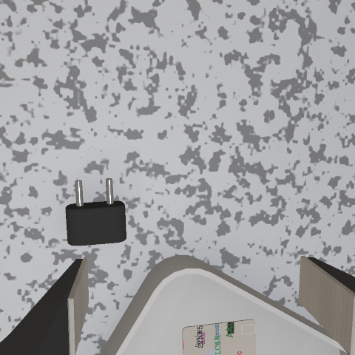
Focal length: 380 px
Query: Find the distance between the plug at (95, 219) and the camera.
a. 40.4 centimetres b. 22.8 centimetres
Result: b
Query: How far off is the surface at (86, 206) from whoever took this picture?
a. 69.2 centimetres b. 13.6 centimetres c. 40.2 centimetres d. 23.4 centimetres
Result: d
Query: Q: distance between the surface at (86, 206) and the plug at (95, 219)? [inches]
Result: 0.5 inches
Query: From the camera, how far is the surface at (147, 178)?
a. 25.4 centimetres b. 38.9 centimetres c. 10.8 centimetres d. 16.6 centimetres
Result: a
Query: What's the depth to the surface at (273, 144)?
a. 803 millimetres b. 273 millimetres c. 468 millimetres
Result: b
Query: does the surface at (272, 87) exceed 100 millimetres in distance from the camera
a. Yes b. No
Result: a
